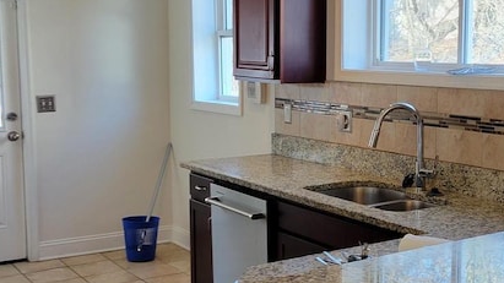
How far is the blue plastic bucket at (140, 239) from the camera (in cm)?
530.1
